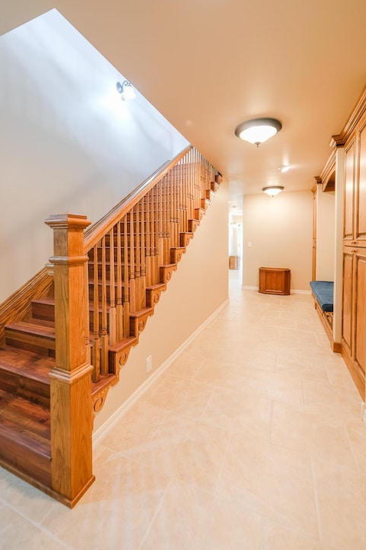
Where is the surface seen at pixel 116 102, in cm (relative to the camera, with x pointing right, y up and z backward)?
(-95, 247, -322)

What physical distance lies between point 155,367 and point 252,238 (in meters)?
4.89

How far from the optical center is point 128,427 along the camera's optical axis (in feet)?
6.41

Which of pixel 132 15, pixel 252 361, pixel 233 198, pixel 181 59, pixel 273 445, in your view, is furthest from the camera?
pixel 233 198

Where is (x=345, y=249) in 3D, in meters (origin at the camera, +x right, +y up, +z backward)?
(1.73, 0.31, -2.73)

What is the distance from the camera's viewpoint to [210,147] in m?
3.03

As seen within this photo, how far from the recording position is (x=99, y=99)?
2.95m

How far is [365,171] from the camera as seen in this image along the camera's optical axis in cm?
200

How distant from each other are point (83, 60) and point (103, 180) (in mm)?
1429

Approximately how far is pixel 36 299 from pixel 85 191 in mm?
1338

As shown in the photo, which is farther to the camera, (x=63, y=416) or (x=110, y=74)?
(x=110, y=74)

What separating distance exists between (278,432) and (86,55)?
4289 mm

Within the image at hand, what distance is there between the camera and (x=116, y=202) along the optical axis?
3.45 metres

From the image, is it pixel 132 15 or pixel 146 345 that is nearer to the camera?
pixel 132 15

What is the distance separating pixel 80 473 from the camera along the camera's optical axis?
1.44 metres

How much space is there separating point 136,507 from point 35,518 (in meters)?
0.48

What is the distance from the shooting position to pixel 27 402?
185 cm

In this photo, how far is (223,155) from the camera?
3.35 meters

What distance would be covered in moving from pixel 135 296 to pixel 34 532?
52.3 inches

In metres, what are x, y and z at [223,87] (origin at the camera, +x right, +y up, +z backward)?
(0.31, 1.48, -1.79)

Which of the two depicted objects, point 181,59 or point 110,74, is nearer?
point 181,59

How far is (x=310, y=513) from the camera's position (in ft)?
4.64

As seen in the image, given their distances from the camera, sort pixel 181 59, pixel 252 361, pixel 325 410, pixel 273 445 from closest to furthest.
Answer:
pixel 181 59, pixel 273 445, pixel 325 410, pixel 252 361
